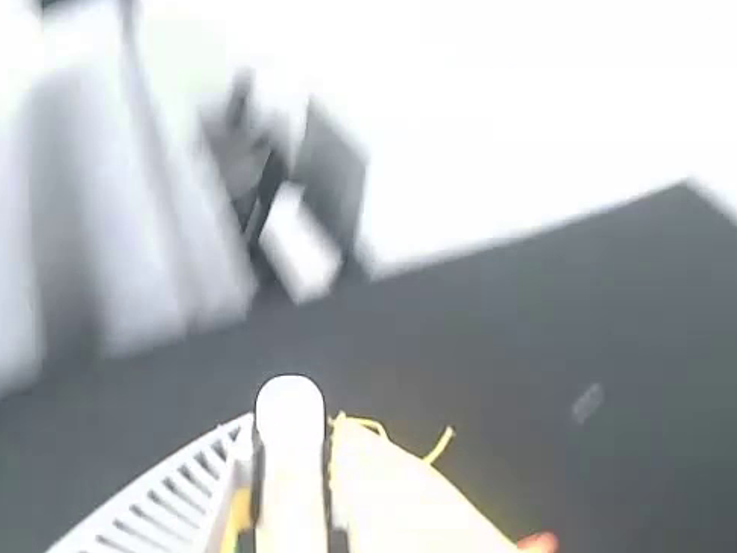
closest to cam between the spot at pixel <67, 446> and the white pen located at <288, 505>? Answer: The white pen located at <288, 505>
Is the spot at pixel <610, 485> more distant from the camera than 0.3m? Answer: Yes
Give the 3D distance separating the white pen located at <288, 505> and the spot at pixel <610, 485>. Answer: 0.376m
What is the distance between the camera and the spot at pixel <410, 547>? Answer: 0.094m
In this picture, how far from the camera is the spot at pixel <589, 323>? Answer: 0.540m
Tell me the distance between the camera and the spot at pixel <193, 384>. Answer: 0.468m
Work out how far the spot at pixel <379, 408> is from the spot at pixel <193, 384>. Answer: 0.128m
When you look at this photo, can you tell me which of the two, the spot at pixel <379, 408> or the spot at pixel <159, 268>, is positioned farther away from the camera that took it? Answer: The spot at pixel <159, 268>
